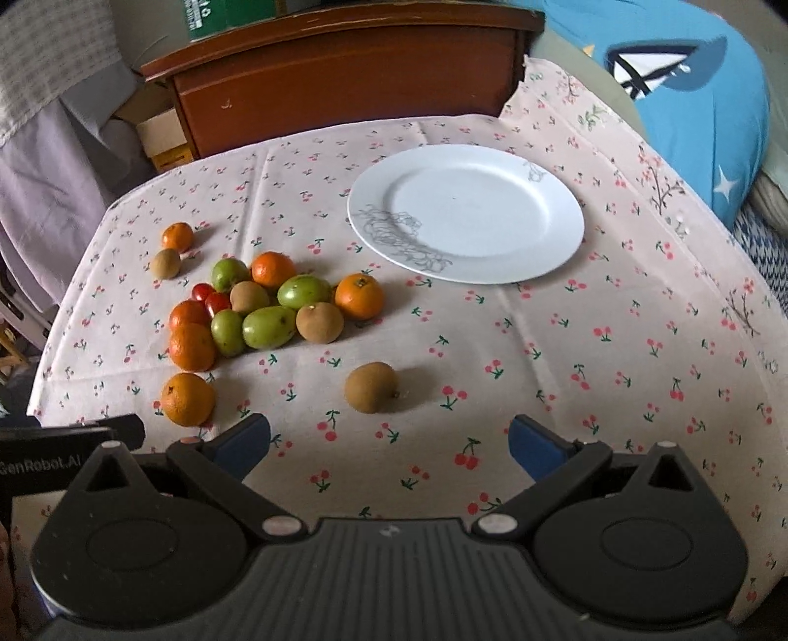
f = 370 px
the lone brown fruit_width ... 31 mm
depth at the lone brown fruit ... 191 mm
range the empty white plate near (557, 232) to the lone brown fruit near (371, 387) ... 203 mm
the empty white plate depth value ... 274 mm
